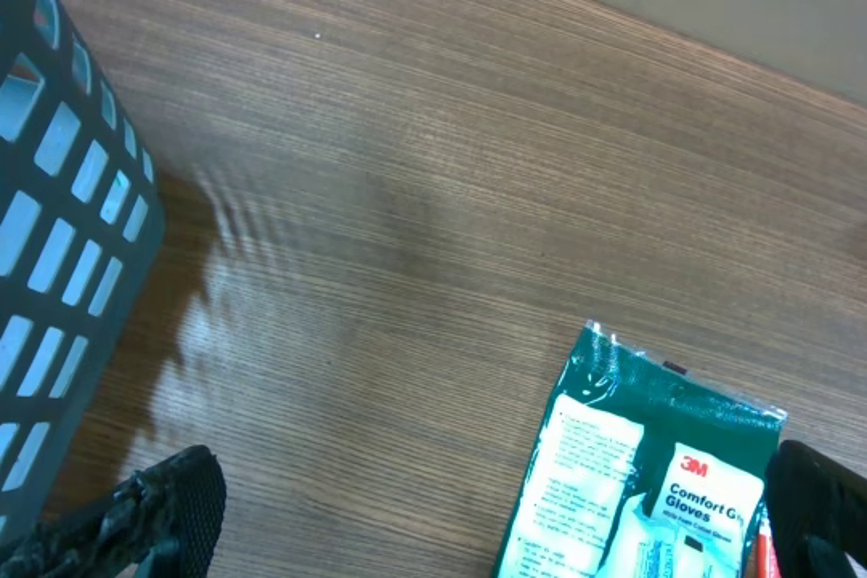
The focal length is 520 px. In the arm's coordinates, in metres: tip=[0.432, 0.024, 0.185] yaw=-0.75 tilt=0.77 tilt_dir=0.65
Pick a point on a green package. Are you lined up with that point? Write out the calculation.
Green package: at (639, 500)
Going straight down, the gripper lands at: (432, 459)
Offset right in the picture ≈ 0.112 m
Offset up in the picture ≈ -0.020 m
Picture right, in the arm's axes = (cos(yaw), sin(yaw)) = (cos(-0.75), sin(-0.75)) = (0.732, -0.682)
Picture up, in the arm's axes = (-sin(yaw), cos(yaw)) = (0.682, 0.732)
Move = offset right × picture right + offset up × picture up = 0.112 × (0.732, -0.682) + (-0.020) × (0.682, 0.732) = (0.068, -0.091) m
New position = tip + move = (0.432, 0.024) + (0.068, -0.091) = (0.500, -0.067) m
Distance to move = √(0.068² + (-0.091)²) = 0.114 m
Lined up (within 0.02 m)? 0.114 ≥ 0.02, so no
